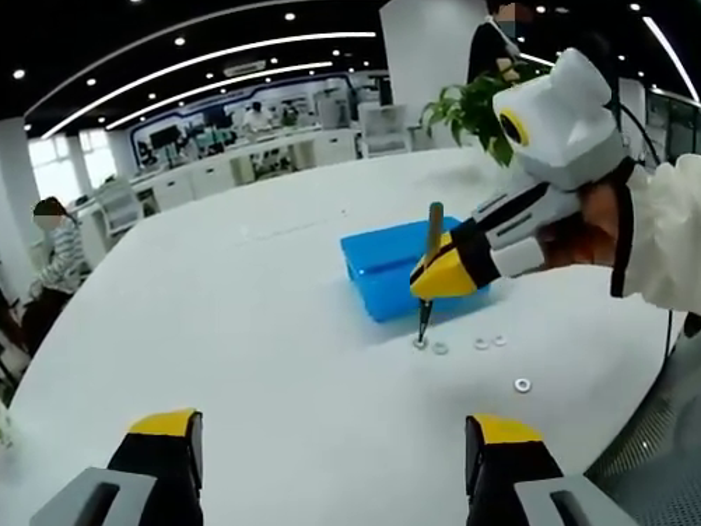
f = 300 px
Where along the depth axis is point (235, 46), counting from the camera (m)? Digits only.
Answer:
3.47
Depth ordering question: point (130, 190) in front of point (288, 189) relative to the camera? Write 1 for yes and 0 for no.
Answer:
0
Can you tell how far point (375, 150) is from the camera (m)? Digits only.
Answer:
2.78
Depth-wise, which is further back, point (231, 176) or point (469, 378)?
Answer:
point (231, 176)
